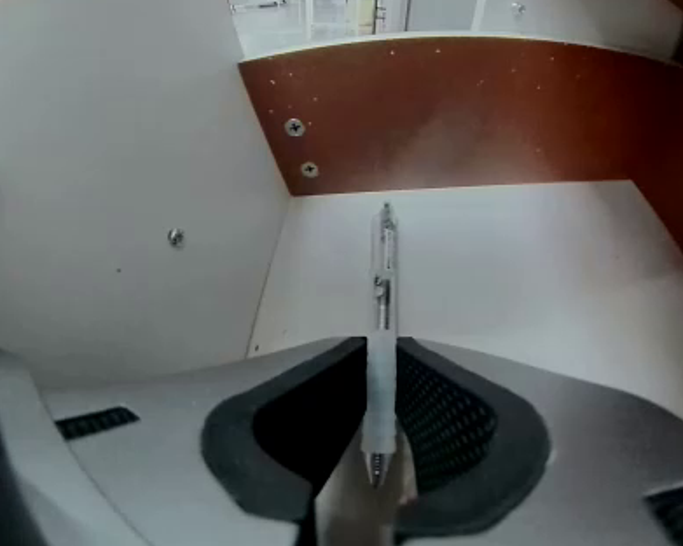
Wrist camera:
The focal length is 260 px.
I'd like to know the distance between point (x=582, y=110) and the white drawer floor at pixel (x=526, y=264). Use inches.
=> It comes to 3.8 inches.
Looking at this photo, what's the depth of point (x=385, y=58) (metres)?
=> The depth is 0.096 metres.
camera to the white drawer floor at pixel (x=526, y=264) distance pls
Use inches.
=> It's 4.9 inches away.
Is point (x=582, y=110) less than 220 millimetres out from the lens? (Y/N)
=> Y.
